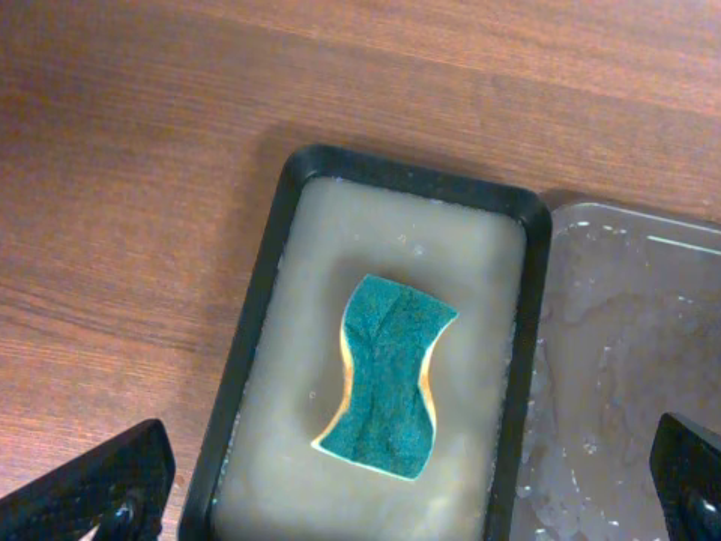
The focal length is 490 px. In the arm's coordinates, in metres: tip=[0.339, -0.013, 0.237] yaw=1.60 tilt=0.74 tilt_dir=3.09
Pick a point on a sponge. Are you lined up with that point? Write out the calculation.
Sponge: pixel (379, 433)
Going straight down, the gripper lands at: (386, 423)
Offset right in the picture ≈ -0.004 m
Offset up in the picture ≈ -0.005 m
Picture right, in the arm's axes = (cos(yaw), sin(yaw)) = (cos(1.60), sin(1.60)) = (-0.029, 1.000)
Picture up, in the arm's axes = (-sin(yaw), cos(yaw)) = (-1.000, -0.029)
Move = offset right * picture right + offset up * picture up = -0.004 * (-0.029, 1.000) + (-0.005) * (-1.000, -0.029) = (0.005, -0.004) m
New position = tip + move = (0.339, -0.013) + (0.005, -0.004) = (0.344, -0.017) m
Length of the move = sqrt(0.005^2 + (-0.004)^2) = 0.006 m
Lined up (within 0.02 m)? 0.006 < 0.02, so yes
